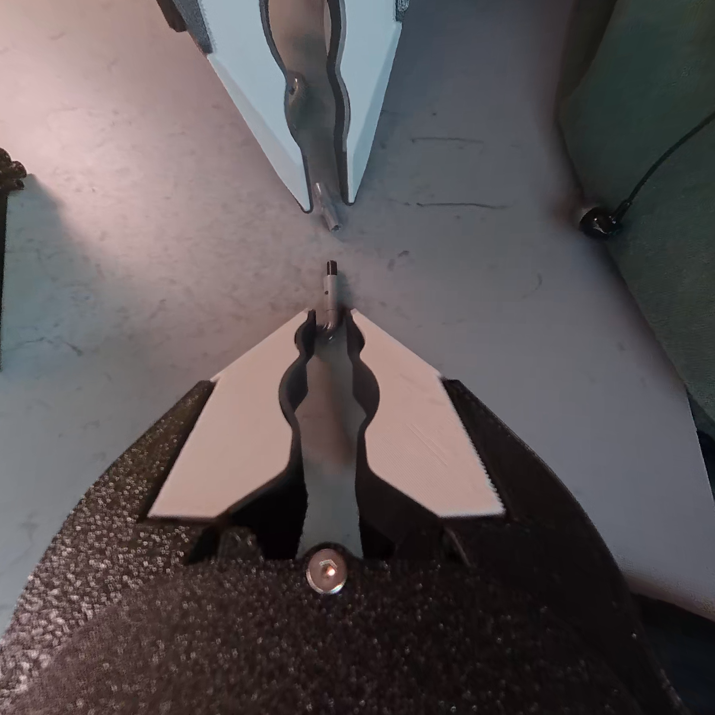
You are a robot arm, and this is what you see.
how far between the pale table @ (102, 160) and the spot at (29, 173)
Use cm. 3.6
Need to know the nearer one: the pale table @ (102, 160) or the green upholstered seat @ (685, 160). green upholstered seat
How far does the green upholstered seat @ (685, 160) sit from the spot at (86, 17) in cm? 29.9
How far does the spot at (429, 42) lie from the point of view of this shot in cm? 18.8
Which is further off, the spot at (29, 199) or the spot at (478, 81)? spot at (478, 81)
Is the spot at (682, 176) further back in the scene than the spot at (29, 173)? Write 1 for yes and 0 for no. 0
